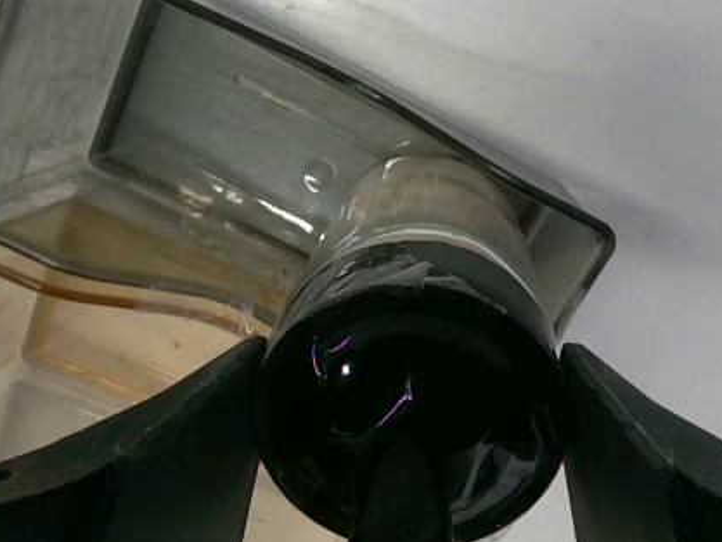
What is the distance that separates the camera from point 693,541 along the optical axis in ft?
0.205

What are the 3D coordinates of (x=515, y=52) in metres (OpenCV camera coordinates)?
(0.050, -0.071, 0.217)

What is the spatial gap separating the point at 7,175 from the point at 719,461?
0.627 ft

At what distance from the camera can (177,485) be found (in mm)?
101

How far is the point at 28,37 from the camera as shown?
176 millimetres

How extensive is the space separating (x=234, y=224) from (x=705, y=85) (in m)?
0.168

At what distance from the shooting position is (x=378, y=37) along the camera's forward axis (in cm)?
22.1

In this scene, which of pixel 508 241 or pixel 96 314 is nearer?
pixel 508 241

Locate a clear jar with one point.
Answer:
(407, 217)

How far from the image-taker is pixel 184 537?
10.4 cm

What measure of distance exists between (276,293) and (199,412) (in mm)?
128

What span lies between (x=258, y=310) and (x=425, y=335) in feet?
0.338

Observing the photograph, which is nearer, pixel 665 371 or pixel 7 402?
pixel 665 371

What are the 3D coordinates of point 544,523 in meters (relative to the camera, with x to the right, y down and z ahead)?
(0.077, 0.107, 0.280)

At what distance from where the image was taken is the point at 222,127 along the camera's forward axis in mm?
238

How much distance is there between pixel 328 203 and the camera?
24.3 cm

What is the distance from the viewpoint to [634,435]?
0.287 feet

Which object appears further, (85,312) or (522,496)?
(85,312)
